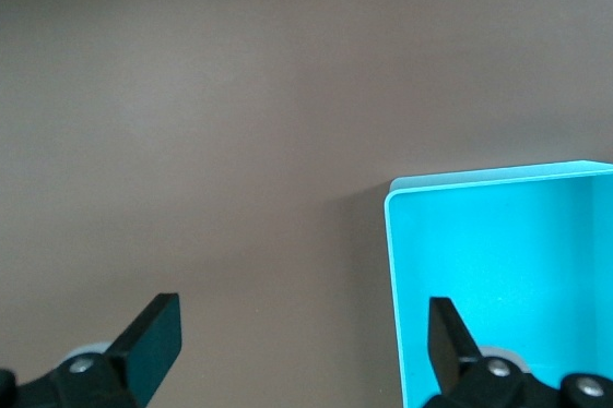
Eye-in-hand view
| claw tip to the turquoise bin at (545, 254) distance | 0.391 m |
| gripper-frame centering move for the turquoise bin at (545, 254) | right: 0.246 m, down: 0.088 m |
